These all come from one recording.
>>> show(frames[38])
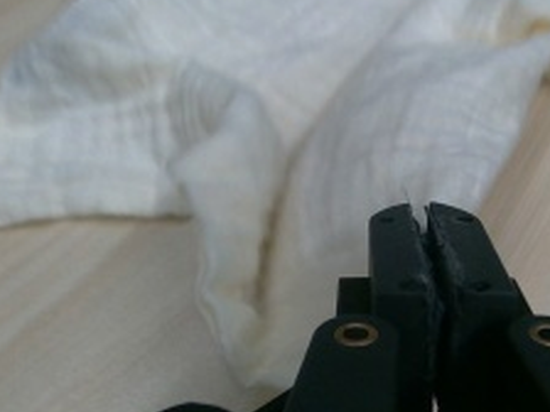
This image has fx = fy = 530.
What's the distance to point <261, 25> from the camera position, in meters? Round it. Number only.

0.22

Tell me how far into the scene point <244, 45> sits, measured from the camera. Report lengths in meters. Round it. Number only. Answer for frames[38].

0.22

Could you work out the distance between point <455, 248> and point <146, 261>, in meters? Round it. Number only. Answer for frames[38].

0.11

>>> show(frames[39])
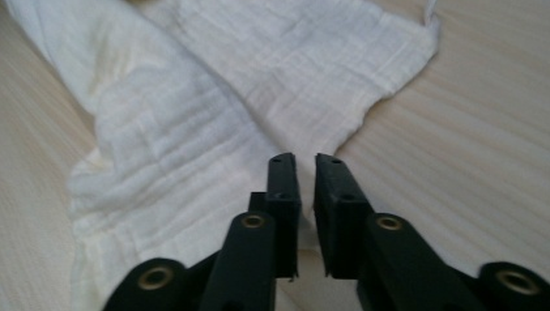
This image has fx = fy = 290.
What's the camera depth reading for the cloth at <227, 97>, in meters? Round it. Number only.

0.14

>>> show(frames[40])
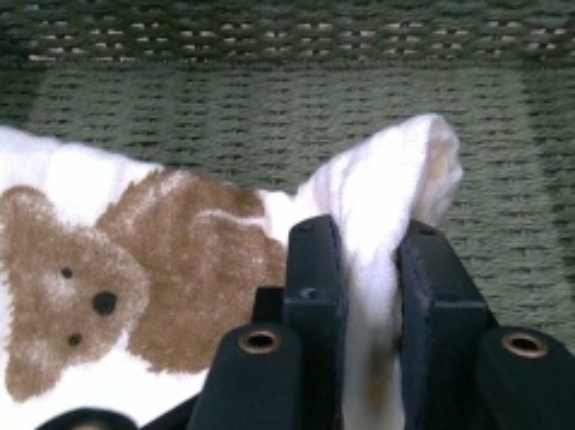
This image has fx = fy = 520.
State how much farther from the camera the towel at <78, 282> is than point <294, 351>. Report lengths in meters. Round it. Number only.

0.03

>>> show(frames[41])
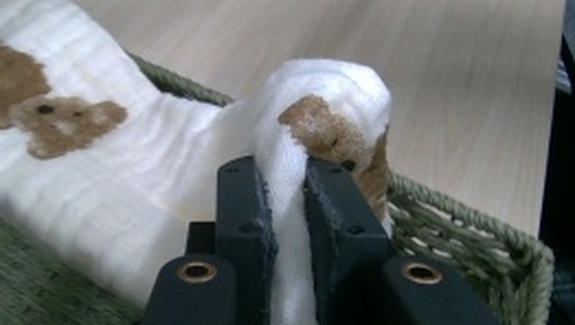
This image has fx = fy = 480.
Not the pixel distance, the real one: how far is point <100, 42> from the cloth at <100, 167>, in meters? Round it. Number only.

0.06

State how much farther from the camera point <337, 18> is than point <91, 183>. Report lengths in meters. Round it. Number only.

0.30

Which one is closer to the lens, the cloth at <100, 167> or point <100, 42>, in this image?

cloth at <100, 167>

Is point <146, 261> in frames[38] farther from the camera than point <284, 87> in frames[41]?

yes

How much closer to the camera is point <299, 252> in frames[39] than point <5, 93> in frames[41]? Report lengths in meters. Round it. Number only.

0.04

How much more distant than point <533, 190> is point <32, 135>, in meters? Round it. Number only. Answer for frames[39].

0.03

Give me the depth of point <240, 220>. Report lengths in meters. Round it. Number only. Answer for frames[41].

0.08

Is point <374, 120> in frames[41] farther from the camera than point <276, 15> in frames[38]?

no

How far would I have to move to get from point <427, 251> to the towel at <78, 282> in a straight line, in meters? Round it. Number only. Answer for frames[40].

0.06

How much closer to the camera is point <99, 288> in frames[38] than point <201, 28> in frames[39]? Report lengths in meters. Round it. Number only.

0.03

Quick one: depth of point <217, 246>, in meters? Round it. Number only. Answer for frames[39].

0.10

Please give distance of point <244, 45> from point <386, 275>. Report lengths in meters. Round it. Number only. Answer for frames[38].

0.16

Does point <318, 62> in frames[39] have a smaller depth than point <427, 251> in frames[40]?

no

